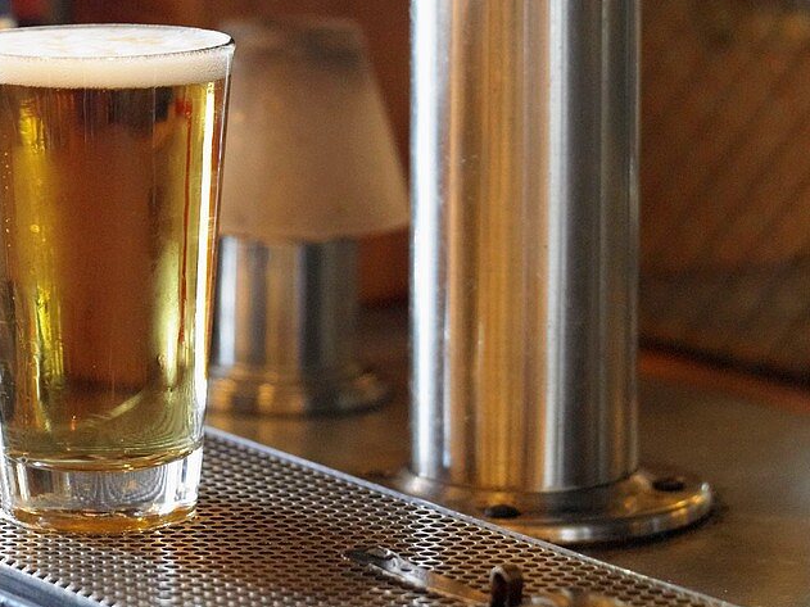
**From the camera's point of view, how much farther is point column 779, row 307 than point column 524, row 380 (centimetres)? Answer in JSON.**
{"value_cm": 30.4}

**How far off is the amber beer glass at pixel column 95, row 259 from whoever took this picture (centimetres)? Answer in JSON.**
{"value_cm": 106.7}

**At what distance from the camera does point column 439, row 179 appear (centimetres)? Answer in JSON.**
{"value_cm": 114.5}

